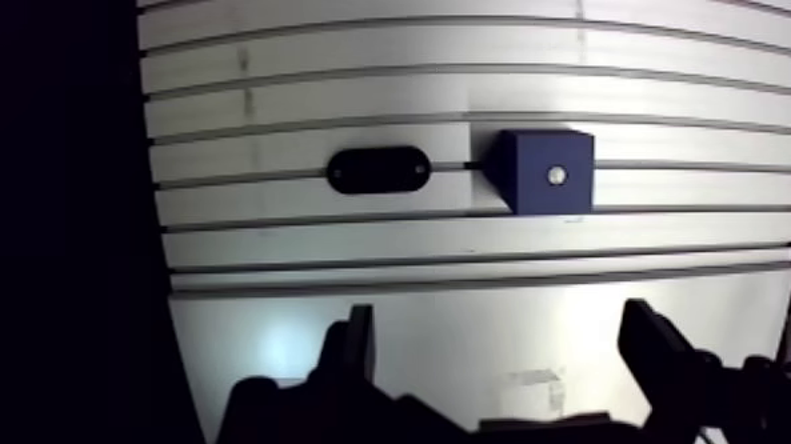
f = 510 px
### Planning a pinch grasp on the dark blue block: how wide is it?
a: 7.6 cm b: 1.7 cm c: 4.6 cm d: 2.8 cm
a: 7.6 cm

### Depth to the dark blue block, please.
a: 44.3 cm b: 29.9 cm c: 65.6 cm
a: 44.3 cm

